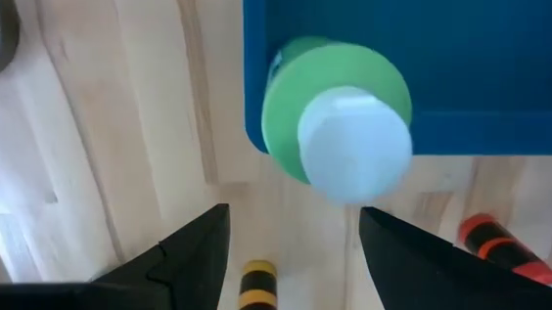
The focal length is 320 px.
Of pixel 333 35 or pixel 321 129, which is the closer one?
pixel 321 129

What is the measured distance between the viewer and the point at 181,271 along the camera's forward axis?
0.063 metres

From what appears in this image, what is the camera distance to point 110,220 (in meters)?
0.278

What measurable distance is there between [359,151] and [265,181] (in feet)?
0.626

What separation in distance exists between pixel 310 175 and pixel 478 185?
0.249 m

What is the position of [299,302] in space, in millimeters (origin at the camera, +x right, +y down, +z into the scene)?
(23, 149, 315)

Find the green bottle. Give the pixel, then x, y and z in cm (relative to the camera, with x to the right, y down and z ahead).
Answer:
(338, 116), at (1.5, -0.9, 7.7)

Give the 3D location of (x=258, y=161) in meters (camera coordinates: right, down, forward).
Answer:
(-0.014, 0.006, 0.259)

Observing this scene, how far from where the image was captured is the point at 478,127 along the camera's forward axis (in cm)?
22.0

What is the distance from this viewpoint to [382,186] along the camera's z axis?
81 mm

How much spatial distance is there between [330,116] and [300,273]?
0.256 metres

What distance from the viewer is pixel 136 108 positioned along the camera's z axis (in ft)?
0.793

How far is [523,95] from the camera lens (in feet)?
0.789

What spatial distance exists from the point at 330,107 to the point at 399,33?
0.591ft

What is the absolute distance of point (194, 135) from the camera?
0.821 ft

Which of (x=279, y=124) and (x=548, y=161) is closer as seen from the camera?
(x=279, y=124)

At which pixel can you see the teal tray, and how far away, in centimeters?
[480, 63], 23.2 centimeters

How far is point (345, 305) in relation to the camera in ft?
1.041

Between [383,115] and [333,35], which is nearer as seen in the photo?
[383,115]
